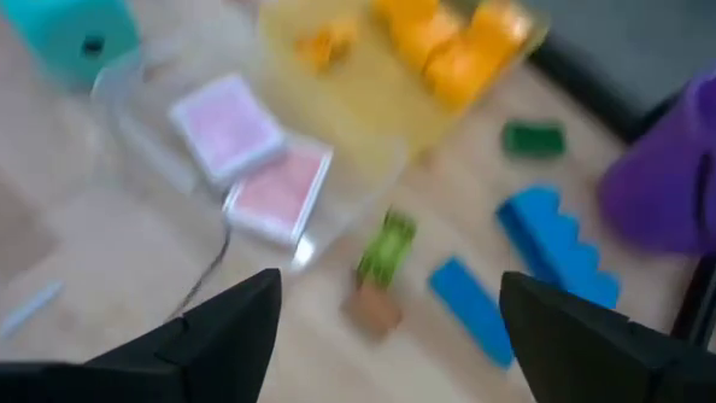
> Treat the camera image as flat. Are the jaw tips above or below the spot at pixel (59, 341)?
The jaw tips appear above the spot at pixel (59, 341) in the camera image.
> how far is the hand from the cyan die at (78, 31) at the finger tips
Approximately 34.2 centimeters.
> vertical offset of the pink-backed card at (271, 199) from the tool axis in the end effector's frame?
You'd move 4.3 centimeters down.
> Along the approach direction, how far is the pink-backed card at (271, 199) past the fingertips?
21.1 centimeters more.
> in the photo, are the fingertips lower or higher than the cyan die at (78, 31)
The fingertips are lower in the photo.
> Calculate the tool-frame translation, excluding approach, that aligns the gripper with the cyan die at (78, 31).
It's 22.8 centimeters left and 8.6 centimeters up.
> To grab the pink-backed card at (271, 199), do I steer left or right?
For the pink-backed card at (271, 199), it's left.
